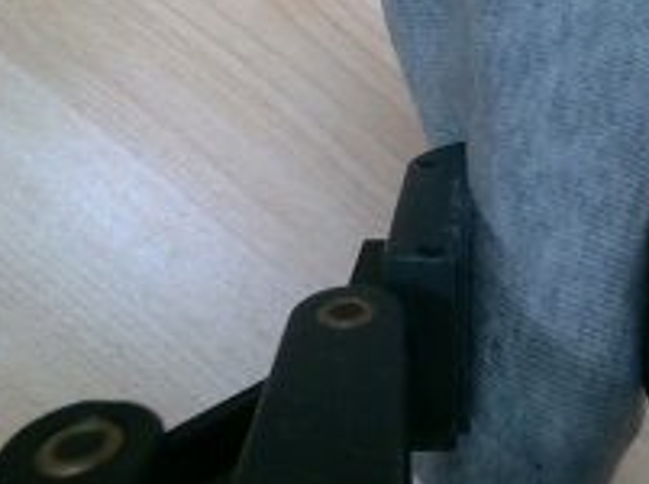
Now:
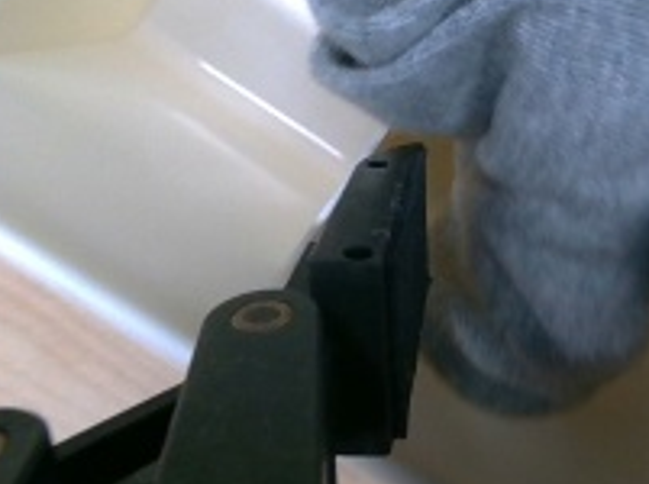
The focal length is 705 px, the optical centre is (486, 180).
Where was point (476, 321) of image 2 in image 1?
moved
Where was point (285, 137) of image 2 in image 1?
out of view
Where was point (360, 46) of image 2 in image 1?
moved
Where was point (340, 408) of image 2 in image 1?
on the gripper
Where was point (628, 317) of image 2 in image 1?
moved
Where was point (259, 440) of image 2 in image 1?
on the gripper
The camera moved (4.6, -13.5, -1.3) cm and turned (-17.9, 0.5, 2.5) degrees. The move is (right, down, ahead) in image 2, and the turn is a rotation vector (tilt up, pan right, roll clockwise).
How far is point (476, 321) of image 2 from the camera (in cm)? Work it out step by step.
Same point in image 1: it moved, so can't triangulate
Estimated depth ~ 9.0 cm
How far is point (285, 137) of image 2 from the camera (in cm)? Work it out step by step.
Same point in image 1: out of view, so can't triangulate
Estimated depth ~ 14.8 cm
